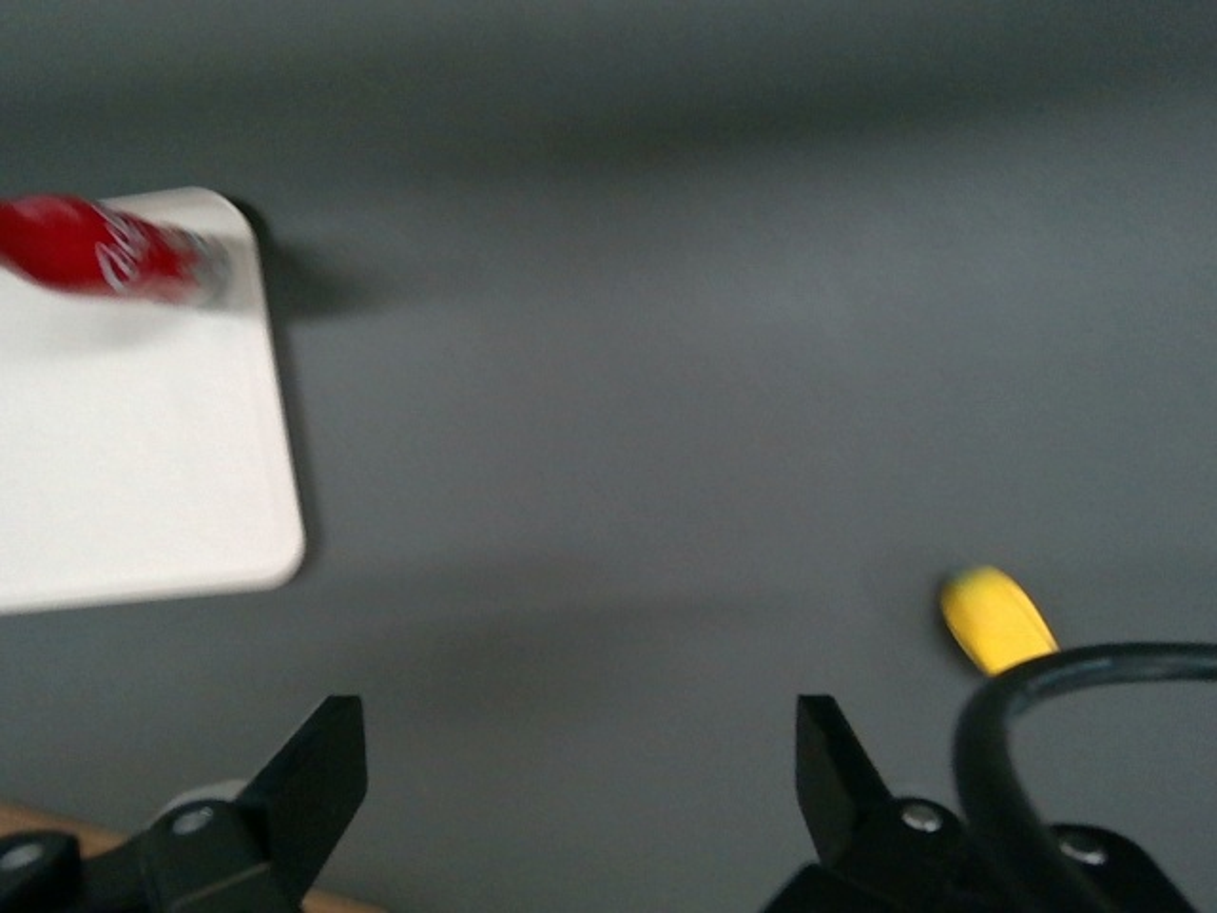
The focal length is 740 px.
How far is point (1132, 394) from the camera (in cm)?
48.0
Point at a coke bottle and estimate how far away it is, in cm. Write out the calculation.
Location: (96, 250)
Edge pixels: (109, 295), (117, 210)
Span in pixels = √((117 − 109)² + (295 − 210)²) = 85 px
Actual span ≈ 4.8 cm
Depth = focal length × actual span / span in pixels = 740 × 4.8 / 85 = 41.8 cm
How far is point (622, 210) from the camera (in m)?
0.477
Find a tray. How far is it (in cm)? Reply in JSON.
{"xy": [134, 459], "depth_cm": 51.0}
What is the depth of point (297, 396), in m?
0.501
